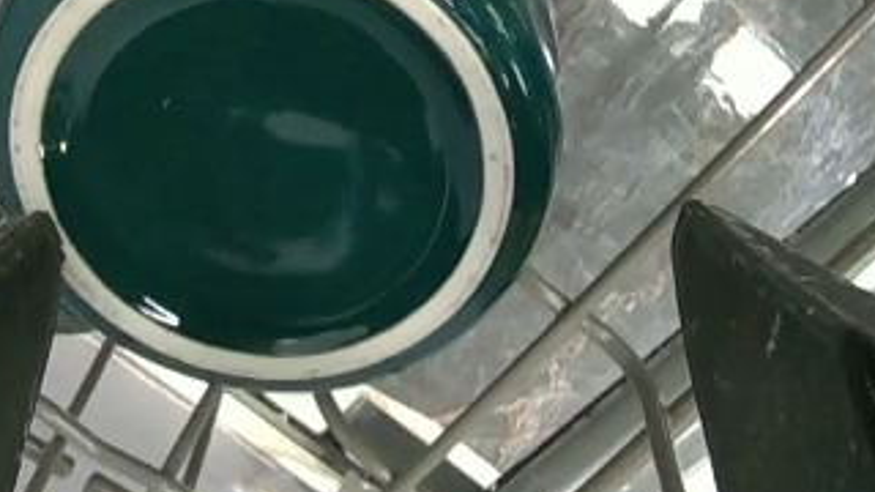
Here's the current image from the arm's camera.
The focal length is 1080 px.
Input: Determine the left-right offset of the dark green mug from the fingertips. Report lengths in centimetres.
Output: Left: 1.3 cm.
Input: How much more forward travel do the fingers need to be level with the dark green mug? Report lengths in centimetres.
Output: 1.1 cm.
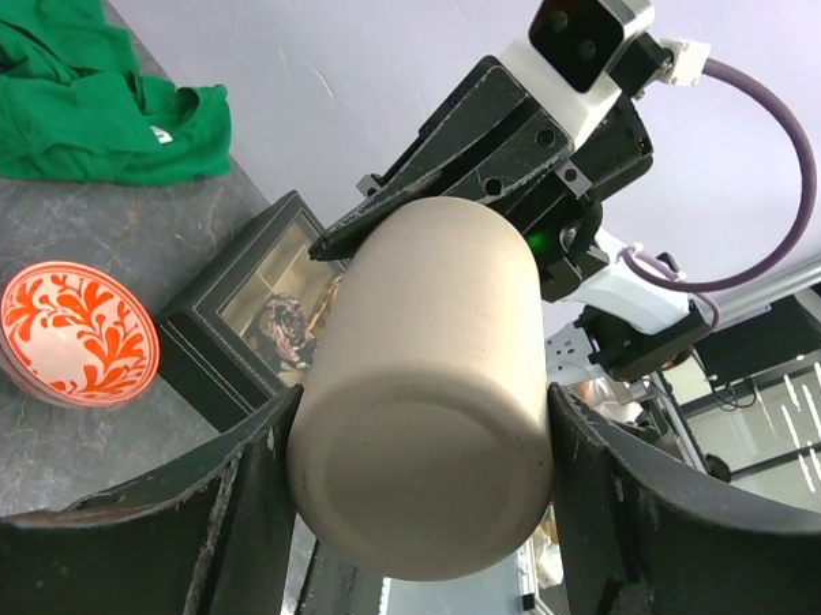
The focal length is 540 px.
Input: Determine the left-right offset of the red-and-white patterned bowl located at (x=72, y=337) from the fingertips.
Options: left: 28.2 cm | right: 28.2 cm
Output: left: 28.2 cm
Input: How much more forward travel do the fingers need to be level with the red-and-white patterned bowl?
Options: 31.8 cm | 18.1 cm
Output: 18.1 cm
